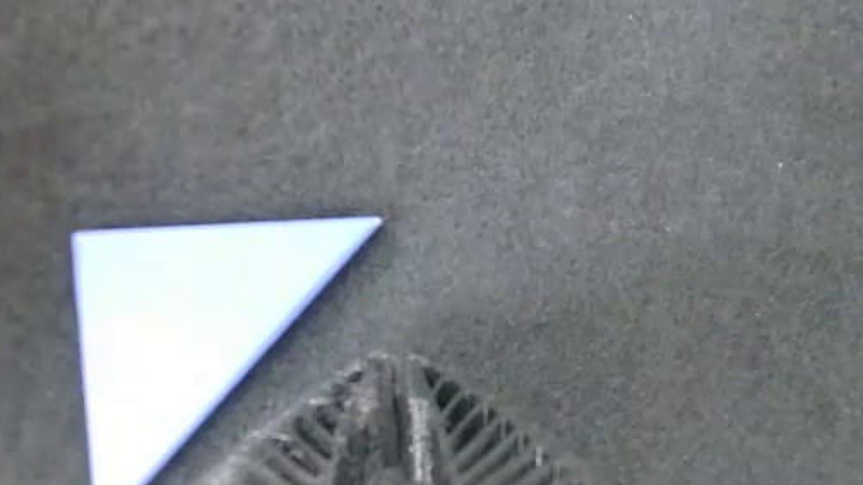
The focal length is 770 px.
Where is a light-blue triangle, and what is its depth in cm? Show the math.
Position in the image: (184, 304)
Edge pixels: (81, 231), (242, 377)
Span in the image = √((242 - 81)² + (377 - 231)²) = 217 px
Real span ≈ 3.6 cm
Distance from the camera = focal length · real span / span in the image = 770 · 3.6 / 217 = 12.8 cm
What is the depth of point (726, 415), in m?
0.15
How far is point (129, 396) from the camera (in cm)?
12.7
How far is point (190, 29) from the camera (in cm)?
13.2
